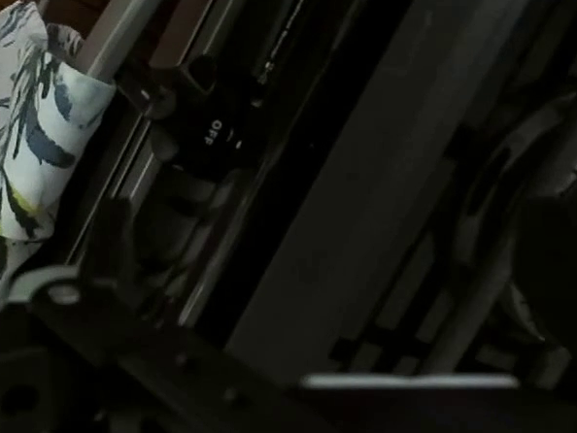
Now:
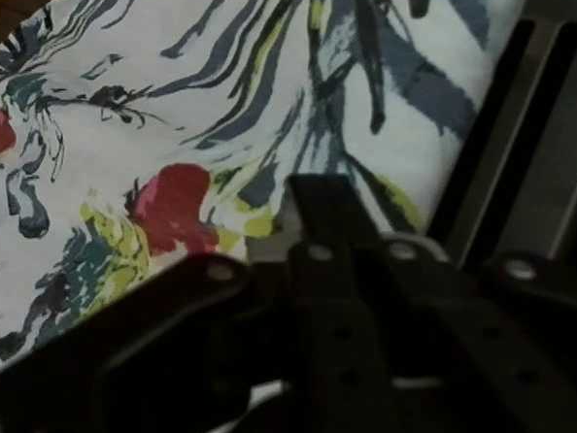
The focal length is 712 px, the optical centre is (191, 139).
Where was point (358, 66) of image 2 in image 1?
[20, 120]
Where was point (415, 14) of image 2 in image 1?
[42, 95]
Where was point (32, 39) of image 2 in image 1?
out of view
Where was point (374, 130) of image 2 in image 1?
[13, 157]
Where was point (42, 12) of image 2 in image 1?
out of view
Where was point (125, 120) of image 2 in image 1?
out of view
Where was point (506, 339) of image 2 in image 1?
on the gripper
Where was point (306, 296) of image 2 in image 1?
on the gripper
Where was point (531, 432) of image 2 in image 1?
on the gripper
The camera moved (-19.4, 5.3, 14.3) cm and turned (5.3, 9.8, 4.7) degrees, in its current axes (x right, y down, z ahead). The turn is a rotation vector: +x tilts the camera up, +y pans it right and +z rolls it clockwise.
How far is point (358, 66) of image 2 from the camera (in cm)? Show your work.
Same point in image 1: (20, 120)
Lens distortion: small
Without the rotation = (20, 120) rotated by (-5.3, -9.8, -4.7) degrees = (-115, 207)
Shift in x = -115 - 358 = -473 px
Pixels from centre = -115 - 191 = -306 px
Depth = (focal length * move right - pixels from centre * move ahead) / shift = (712 * (-19.4) - (-306) * 14.3) / (-473) = (-13812.8 - (-4375.8)) / (-473) = -9437 / (-473) = 20.0 cm
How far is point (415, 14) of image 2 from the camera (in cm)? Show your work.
Same point in image 1: (42, 95)
Lens distortion: small
Without the rotation = (42, 95) rotated by (-5.3, -9.8, -4.7) degrees = (-92, 179)
Shift in x = -92 - 415 = -507 px
Pixels from centre = -92 - 191 = -283 px
Depth = (focal length * move right - pixels from centre * move ahead) / shift = (712 * (-19.4) - (-283) * 14.3) / (-507) = (-13812.8 - (-4046.9)) / (-507) = -9765.9 / (-507) = 19.3 cm
